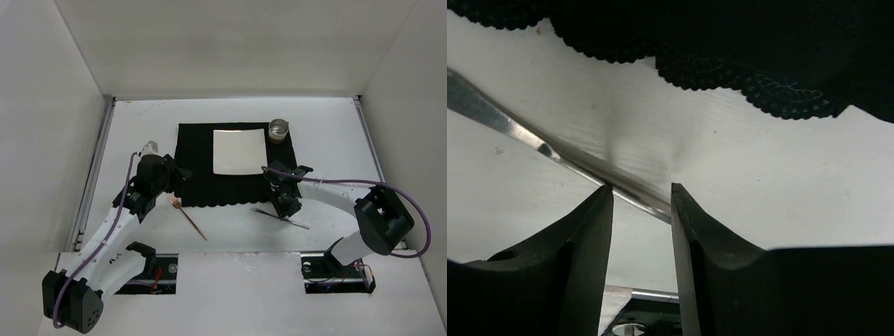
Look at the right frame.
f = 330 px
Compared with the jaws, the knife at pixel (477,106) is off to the left.
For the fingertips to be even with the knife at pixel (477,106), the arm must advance 0.012 metres.
